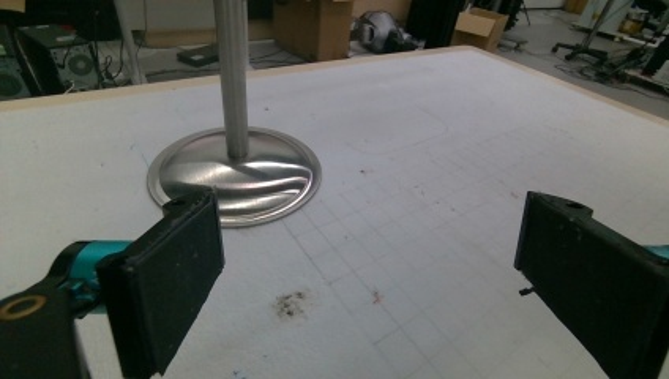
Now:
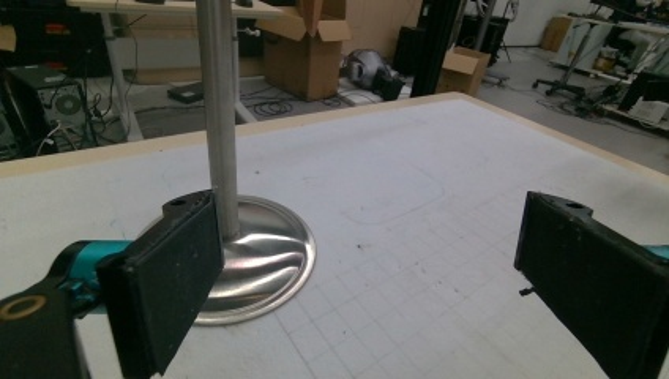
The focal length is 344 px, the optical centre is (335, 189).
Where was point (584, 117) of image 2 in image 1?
[604, 82]
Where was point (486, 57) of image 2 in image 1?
[504, 18]
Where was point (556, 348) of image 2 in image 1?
hidden
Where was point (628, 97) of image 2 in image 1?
[653, 61]
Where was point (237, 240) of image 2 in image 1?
[247, 163]
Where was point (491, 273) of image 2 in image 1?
[488, 197]
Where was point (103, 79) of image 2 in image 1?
[113, 42]
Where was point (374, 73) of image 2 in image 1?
[386, 35]
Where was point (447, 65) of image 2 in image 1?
[461, 27]
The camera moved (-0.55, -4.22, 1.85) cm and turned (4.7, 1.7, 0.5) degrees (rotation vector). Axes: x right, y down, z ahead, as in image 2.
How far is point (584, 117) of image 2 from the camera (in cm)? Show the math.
In image 1: (604, 82)
Lens distortion: small
Without the rotation = (604, 82) rotated by (-4.7, -1.7, -0.5) degrees = (582, 112)
Disparity in y = 112 - 117 = -5 px, too small to triangulate
Depth by eye ~ 282.1 cm
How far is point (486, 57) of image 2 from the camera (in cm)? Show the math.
In image 1: (504, 18)
Lens distortion: small
Without the rotation = (504, 18) rotated by (-4.7, -1.7, -0.5) degrees = (484, 53)
Disparity in y = 53 - 57 = -4 px, too small to triangulate
Depth by eye ~ 259.7 cm
